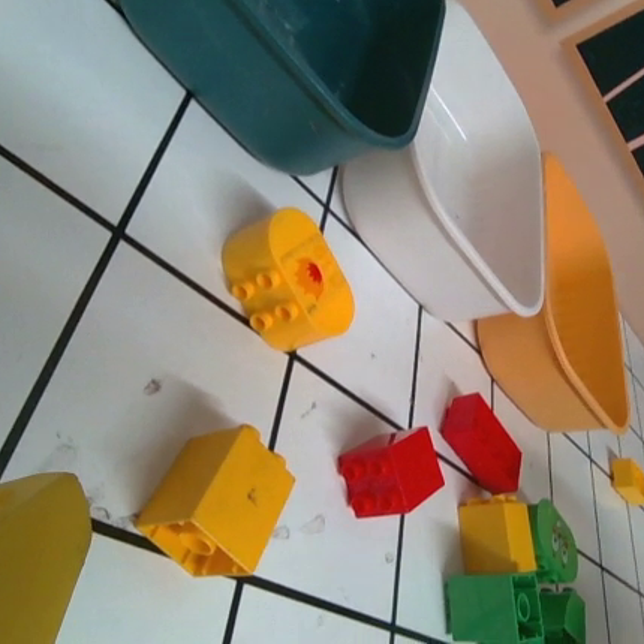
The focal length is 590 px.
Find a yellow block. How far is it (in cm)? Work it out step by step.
Pixel: (216, 499)
Edge pixels: (179, 565), (264, 445)
Size in the image = √((264 - 179)² + (565 - 445)²) = 147 px
Actual size ≈ 5.1 cm
Distance = focal length · actual size / size in the image = 590 · 5.1 / 147 = 20.5 cm
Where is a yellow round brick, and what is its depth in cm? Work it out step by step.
Pixel: (286, 277)
Edge pixels: (254, 223), (319, 341)
Size in the image = √((319 - 254)² + (341 - 223)²) = 135 px
Actual size ≈ 6.0 cm
Distance = focal length · actual size / size in the image = 590 · 6.0 / 135 = 26.2 cm
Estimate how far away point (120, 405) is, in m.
0.21
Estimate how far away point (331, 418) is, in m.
0.29
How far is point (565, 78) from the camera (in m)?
0.59
